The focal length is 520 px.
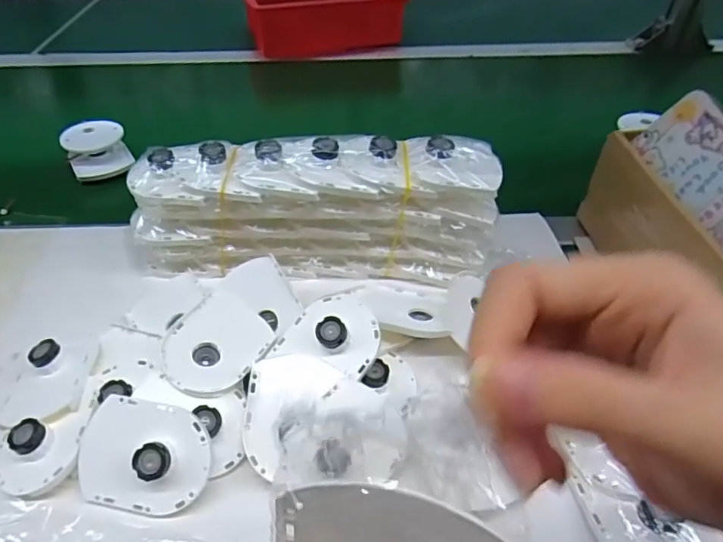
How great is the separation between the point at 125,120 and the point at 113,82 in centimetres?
19.7

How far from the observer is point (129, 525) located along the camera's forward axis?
10.85 inches

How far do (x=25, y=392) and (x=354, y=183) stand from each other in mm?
262

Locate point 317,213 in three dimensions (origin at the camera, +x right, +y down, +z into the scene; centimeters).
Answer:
(-3.3, -4.2, 38.1)

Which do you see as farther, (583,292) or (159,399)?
(159,399)

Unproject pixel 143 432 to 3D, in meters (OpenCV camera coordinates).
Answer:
(-0.125, 0.093, 0.290)

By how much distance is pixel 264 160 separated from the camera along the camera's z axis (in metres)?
0.366

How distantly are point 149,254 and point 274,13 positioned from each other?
504mm

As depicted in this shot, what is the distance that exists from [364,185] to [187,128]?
249.9 centimetres

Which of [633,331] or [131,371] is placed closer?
[633,331]

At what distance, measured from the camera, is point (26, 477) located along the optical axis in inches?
11.19

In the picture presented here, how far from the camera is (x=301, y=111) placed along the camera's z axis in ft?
8.338

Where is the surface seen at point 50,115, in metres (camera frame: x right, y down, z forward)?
(-1.471, -0.740, 2.344)

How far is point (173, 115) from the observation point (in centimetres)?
254.0

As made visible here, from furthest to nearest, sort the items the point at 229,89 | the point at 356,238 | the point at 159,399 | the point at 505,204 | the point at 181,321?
the point at 229,89 > the point at 505,204 > the point at 356,238 > the point at 181,321 > the point at 159,399

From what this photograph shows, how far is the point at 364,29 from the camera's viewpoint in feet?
2.618

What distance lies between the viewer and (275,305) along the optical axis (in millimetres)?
373

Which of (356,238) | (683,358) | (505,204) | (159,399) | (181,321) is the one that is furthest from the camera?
(505,204)

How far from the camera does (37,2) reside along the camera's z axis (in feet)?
6.846

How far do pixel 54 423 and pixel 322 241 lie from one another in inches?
8.69

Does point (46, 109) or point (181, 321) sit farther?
point (46, 109)

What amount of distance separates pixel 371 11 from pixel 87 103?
209.3cm

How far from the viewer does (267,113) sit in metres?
2.574
